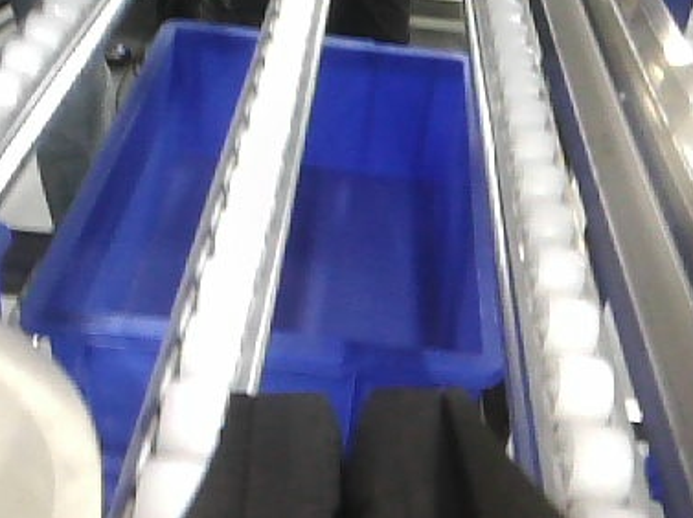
- spatial distance the surface at x=688, y=474 to the surface at x=348, y=405: 0.382 m.
- sensor-to-surface at x=607, y=188 distance: 0.508 m.
- camera-to-surface at x=315, y=313 distance: 0.905 m.
- farther from lens, the surface at x=445, y=239 or the surface at x=348, y=405: The surface at x=445, y=239.
